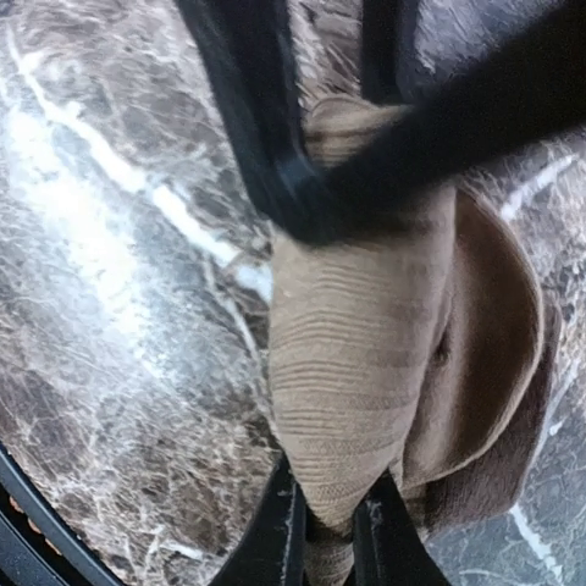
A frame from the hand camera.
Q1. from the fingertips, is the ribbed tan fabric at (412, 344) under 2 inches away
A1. yes

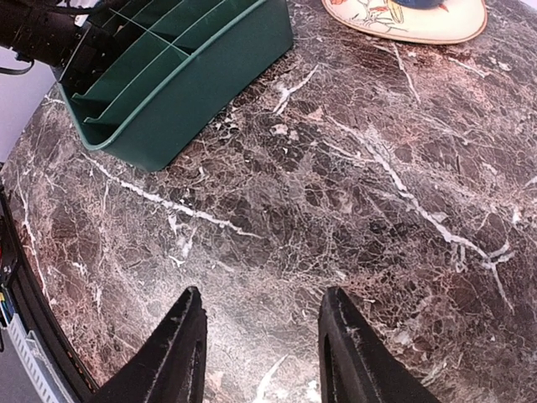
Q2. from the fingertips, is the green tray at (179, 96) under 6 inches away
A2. no

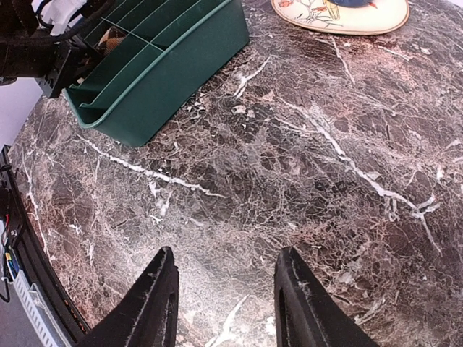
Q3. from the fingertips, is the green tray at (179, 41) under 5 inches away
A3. no

